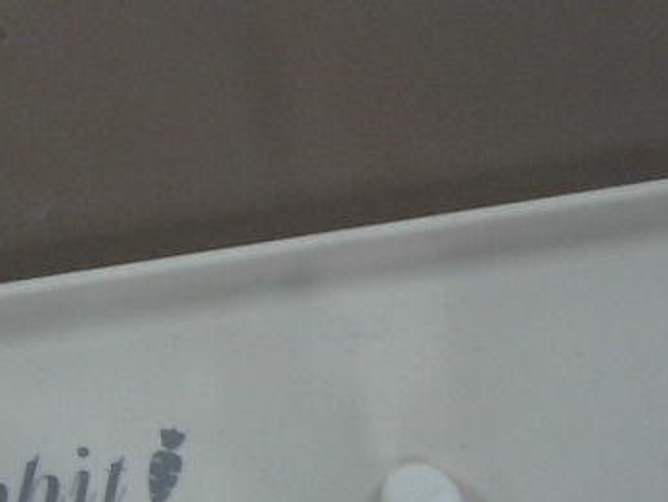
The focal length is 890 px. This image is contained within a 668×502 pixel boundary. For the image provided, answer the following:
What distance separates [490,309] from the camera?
0.195m

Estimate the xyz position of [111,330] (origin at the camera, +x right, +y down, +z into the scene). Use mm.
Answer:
(-49, 17, 195)

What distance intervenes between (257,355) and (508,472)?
0.200ft

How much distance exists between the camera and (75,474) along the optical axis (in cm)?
19.5

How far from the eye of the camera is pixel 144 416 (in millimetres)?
195

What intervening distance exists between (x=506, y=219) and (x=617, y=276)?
0.094 ft

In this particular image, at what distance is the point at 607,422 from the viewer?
19.4cm

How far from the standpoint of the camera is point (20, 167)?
0.198m

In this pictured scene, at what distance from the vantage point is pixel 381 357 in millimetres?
195

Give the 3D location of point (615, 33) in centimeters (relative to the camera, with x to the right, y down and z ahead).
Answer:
(6.2, -4.8, 19.7)

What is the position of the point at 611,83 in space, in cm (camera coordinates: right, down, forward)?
(6.1, -3.7, 19.7)

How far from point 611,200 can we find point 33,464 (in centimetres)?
13.8

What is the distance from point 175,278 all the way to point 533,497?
0.092m

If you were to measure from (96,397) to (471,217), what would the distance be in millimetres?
91

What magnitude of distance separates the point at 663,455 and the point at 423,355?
5.7 centimetres

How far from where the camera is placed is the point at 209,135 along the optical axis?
0.198 m

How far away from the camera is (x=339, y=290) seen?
0.640ft

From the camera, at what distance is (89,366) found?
195 millimetres
